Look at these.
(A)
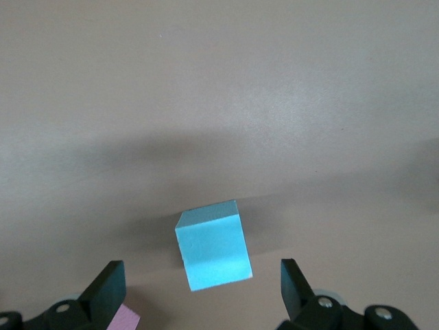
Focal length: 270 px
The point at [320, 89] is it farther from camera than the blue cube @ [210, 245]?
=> Yes.
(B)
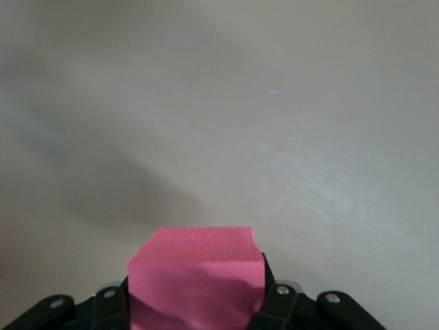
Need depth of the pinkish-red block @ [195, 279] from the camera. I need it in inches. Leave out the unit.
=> 4.7
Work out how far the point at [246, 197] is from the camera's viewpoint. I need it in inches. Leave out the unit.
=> 12.1
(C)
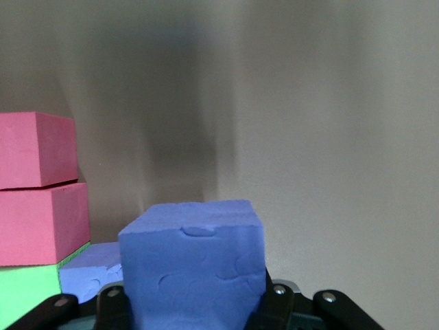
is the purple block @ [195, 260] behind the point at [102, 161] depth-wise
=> No.
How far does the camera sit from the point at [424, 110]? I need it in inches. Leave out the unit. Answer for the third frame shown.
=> 10.8
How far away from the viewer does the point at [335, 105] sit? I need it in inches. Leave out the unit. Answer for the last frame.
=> 10.7
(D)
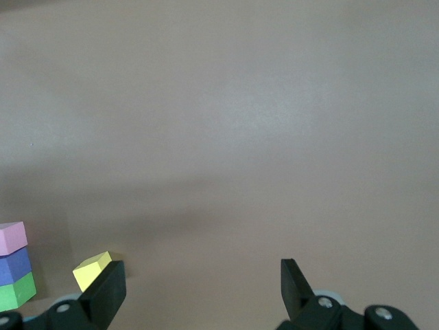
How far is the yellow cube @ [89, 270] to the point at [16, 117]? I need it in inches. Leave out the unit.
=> 15.7
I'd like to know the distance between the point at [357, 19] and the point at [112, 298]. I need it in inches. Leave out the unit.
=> 28.4
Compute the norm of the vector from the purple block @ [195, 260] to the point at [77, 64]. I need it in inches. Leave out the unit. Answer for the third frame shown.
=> 9.8
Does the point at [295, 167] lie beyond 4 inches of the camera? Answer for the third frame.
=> Yes.
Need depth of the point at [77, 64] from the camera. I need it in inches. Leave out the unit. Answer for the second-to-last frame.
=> 10.3
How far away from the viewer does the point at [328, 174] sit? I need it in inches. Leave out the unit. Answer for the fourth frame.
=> 25.0
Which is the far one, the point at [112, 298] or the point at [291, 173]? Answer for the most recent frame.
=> point at [291, 173]
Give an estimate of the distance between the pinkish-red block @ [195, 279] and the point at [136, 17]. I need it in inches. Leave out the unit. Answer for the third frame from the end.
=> 11.5
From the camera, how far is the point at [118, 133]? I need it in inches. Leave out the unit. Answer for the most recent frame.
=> 24.8
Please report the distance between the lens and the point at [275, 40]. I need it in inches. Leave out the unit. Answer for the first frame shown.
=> 10.8
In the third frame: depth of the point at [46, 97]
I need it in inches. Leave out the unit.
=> 10.3
